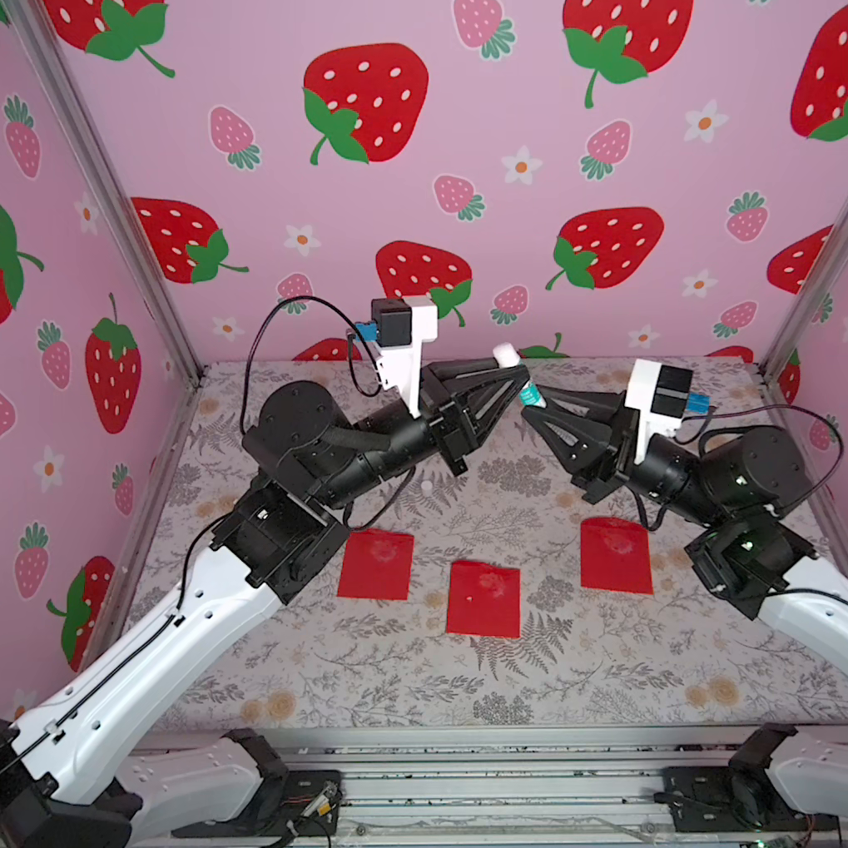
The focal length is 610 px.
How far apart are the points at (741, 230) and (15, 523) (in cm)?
118.9
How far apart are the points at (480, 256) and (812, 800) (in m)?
0.889
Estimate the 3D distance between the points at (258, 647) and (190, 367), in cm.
61.6
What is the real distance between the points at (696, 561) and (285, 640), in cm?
60.6
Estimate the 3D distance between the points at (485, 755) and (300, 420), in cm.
61.0
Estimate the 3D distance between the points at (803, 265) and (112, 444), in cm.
123.4
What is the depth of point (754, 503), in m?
0.493
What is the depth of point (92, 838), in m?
0.409
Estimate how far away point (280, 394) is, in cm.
44.7
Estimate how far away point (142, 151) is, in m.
0.927
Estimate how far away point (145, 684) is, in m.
0.414
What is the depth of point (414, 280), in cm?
112.5
